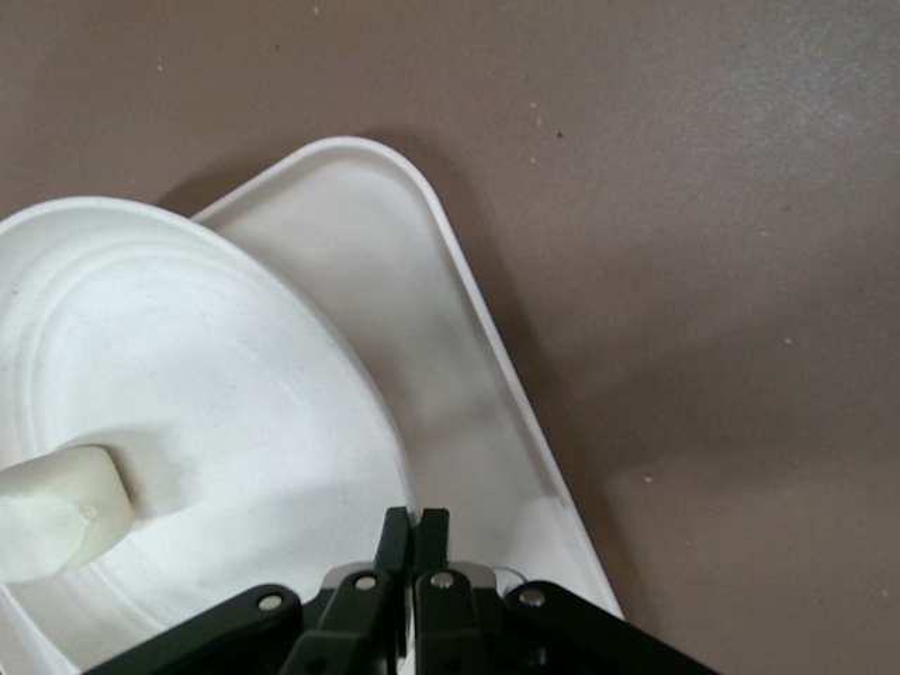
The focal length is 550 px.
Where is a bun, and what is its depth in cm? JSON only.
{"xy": [55, 511], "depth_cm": 18.0}
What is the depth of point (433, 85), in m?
0.17
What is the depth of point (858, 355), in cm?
15.1
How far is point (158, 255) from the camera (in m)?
0.16
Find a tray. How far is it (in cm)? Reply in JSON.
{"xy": [422, 324], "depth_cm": 18.3}
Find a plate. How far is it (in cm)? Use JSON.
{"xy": [211, 366], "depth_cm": 17.4}
